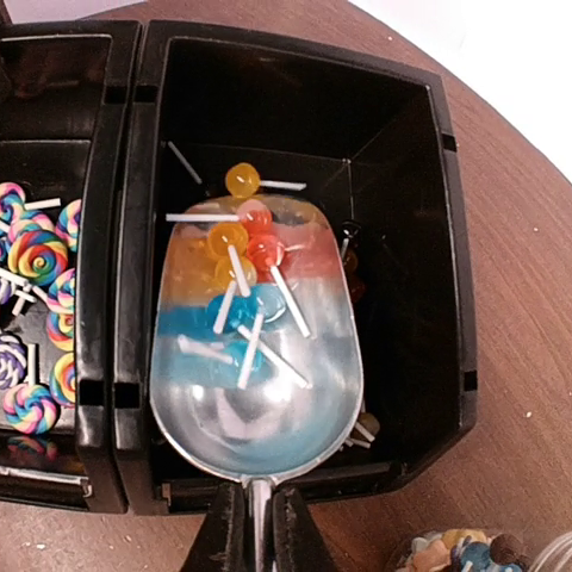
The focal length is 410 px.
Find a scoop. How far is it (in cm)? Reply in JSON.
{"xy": [255, 402], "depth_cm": 10.5}
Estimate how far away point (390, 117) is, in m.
0.164
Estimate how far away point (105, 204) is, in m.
0.107
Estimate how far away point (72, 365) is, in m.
0.160
